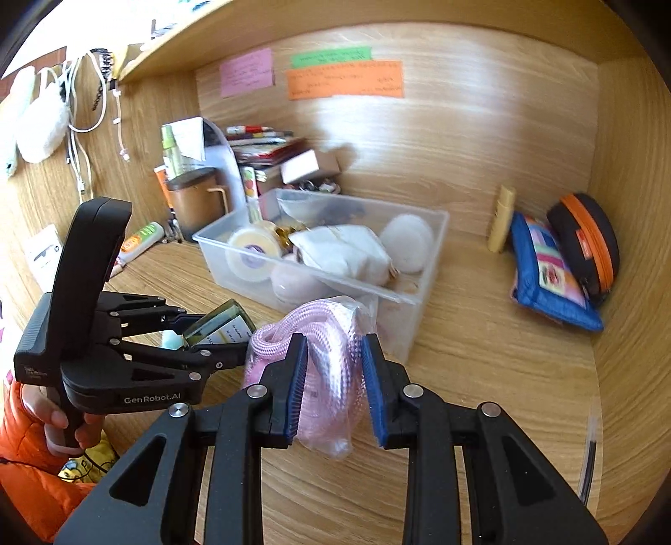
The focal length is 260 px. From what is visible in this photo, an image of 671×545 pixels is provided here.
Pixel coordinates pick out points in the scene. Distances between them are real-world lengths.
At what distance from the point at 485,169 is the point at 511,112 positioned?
0.338 ft

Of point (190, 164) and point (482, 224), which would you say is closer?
point (482, 224)

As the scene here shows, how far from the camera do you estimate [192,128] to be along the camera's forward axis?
0.305 meters

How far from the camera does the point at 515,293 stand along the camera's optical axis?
10.07 inches

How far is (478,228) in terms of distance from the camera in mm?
373

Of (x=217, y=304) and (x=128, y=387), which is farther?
(x=217, y=304)

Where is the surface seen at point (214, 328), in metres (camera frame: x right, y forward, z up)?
(-0.085, 0.175, -0.036)

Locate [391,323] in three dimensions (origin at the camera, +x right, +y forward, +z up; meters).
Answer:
(0.045, 0.192, -0.034)

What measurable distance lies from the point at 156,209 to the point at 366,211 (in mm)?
456

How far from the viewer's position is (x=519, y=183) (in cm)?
29.7

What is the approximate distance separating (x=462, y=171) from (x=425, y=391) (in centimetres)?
37.2

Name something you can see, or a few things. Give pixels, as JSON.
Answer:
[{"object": "orange zip", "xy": [587, 242]}]

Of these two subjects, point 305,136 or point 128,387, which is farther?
point 305,136

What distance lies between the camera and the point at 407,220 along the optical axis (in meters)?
0.285

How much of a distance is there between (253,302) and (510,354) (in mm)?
281

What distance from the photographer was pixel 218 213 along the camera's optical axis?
1.345 ft

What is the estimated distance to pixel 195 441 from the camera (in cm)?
6.1

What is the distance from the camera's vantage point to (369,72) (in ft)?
0.998
